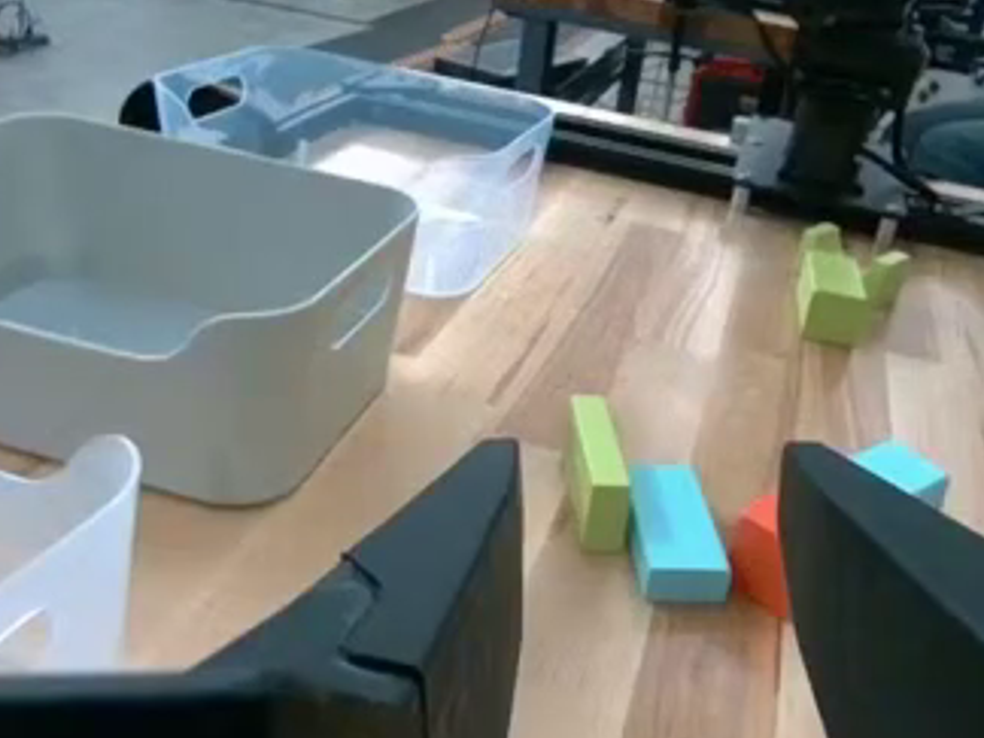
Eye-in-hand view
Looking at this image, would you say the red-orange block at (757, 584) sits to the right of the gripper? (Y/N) Y
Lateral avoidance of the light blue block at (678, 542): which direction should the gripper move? left
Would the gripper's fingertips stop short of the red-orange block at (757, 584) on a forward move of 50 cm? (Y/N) N
